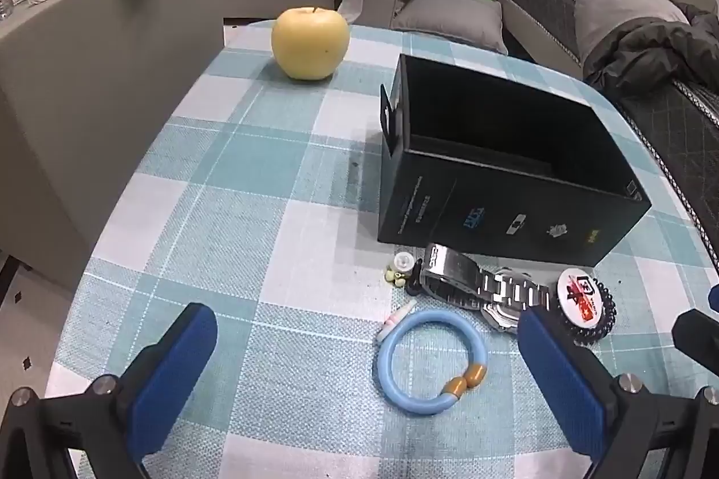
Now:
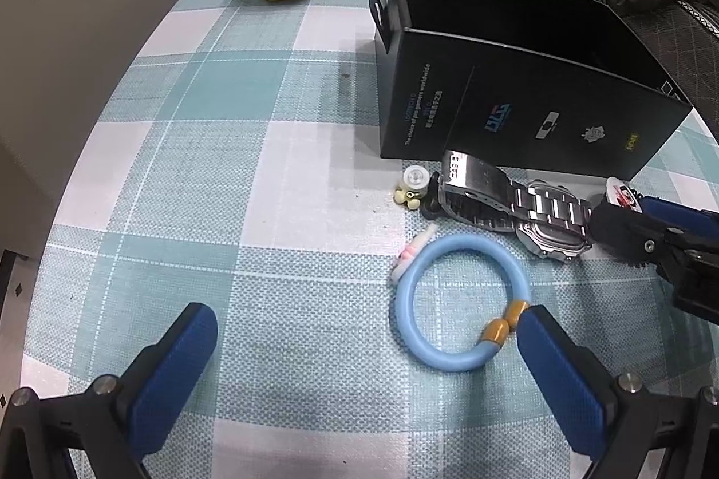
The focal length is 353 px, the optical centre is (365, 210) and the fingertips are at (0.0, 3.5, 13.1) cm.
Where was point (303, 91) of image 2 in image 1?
[318, 175]
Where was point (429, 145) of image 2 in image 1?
[417, 235]
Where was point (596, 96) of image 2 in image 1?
[561, 201]
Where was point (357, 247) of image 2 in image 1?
[352, 312]
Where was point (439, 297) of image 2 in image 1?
[412, 357]
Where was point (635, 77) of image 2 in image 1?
[599, 184]
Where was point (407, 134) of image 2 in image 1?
[400, 225]
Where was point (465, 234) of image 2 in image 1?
[439, 309]
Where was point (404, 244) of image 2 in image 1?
[389, 313]
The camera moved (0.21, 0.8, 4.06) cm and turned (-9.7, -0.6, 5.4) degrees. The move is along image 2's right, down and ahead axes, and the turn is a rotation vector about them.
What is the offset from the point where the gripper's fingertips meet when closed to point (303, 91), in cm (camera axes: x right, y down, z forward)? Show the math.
Same point in image 1: (318, 175)
Lens distortion: too large to triangulate
Depth ~ 19.5 cm
Right of the camera ~ -3.6 cm
Down from the camera ~ -7.0 cm
Offset = (right, down, depth) - fingertips = (-3.6, -7.0, 19.5) - (0.0, 3.5, 13.1) = (-3.6, -10.5, 6.4) cm
If I closed now, would that point be between the fingertips? no
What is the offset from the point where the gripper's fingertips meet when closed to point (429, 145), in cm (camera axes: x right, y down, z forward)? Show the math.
Same point in image 1: (417, 235)
Lens distortion: too large to triangulate
Depth ~ 16.5 cm
Right of the camera = (x - centre x) * depth / focal length = (429 - 365) * 16.5 / 353 = 3.0 cm
Down from the camera = (y - centre y) * depth / focal length = (145 - 210) * 16.5 / 353 = -3.0 cm
Offset = (right, down, depth) - fingertips = (3.0, -3.0, 16.5) - (0.0, 3.5, 13.1) = (3.0, -6.5, 3.4) cm
If I closed now, would that point be between the fingertips? no
